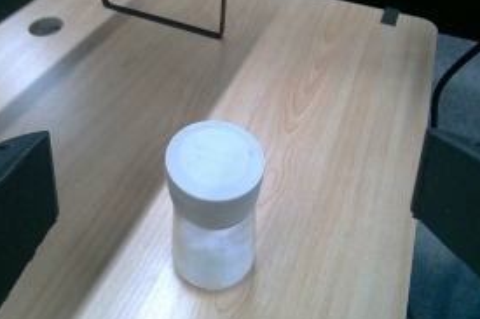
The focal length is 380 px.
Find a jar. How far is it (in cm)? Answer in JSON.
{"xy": [213, 201], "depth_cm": 21.1}
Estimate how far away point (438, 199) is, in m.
0.086
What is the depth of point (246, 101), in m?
0.425
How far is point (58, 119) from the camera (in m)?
0.414
